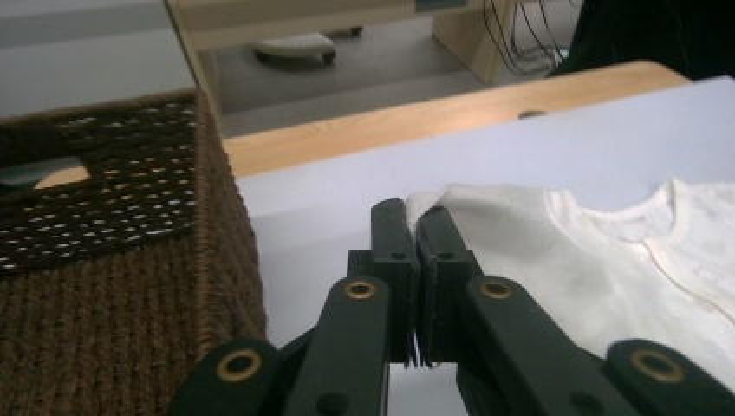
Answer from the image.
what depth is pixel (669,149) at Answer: Approximately 36.9 centimetres.
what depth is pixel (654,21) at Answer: Approximately 101.4 centimetres.
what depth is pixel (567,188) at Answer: Approximately 33.4 centimetres.
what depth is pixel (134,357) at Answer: Approximately 23.2 centimetres.
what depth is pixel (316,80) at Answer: Approximately 168.2 centimetres.
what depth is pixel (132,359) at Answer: Approximately 23.1 centimetres.
